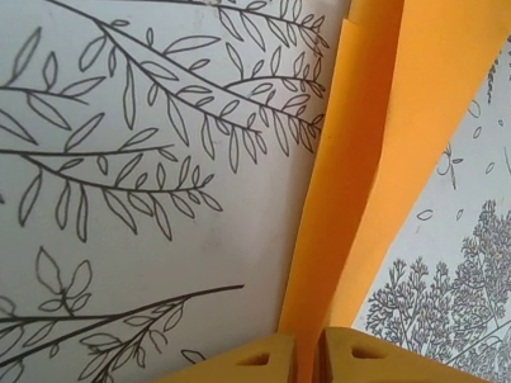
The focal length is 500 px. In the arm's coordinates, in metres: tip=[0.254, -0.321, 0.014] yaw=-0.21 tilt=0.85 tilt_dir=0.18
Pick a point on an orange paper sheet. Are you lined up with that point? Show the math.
Orange paper sheet: pixel (434, 13)
Going straight down, the gripper lands at: (285, 342)
Error right in the image ≈ 0.035 m
Error up in the image ≈ 0.065 m
Image right, in the arm's axes = (cos(yaw), sin(yaw)) = (cos(-0.21), sin(-0.21)) = (0.978, -0.208)
Image up, in the arm's axes = (-sin(yaw), cos(yaw)) = (0.208, 0.978)
Move = error right · image right + error up · image up = 0.035 · (0.978, -0.208) + 0.065 · (0.208, 0.978) = (0.048, 0.056) m
New position = tip + move = (0.254, -0.321) + (0.048, 0.056) = (0.302, -0.265) m
Distance to move = √(0.048² + 0.056²) = 0.074 m
Lined up (within 0.02 m)? 0.074 ≥ 0.02, so no
